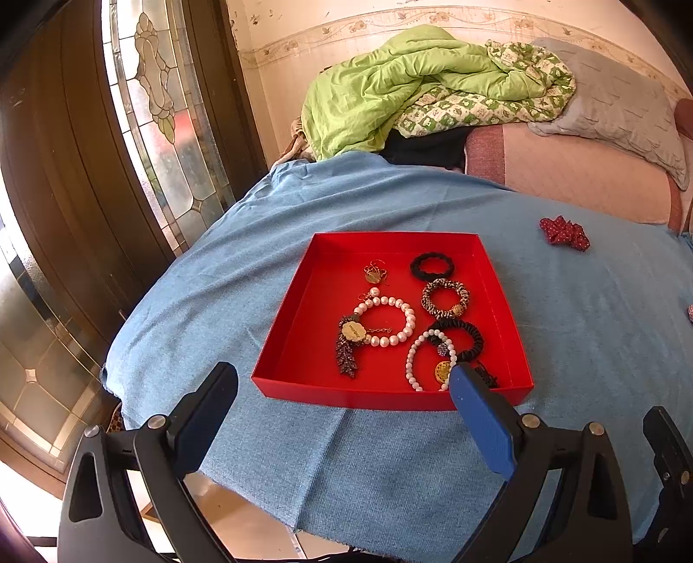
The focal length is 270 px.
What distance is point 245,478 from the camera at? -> ~17.4 centimeters.
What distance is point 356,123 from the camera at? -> ~60.4 centimeters.
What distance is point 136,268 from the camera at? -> ~65.9 centimeters.
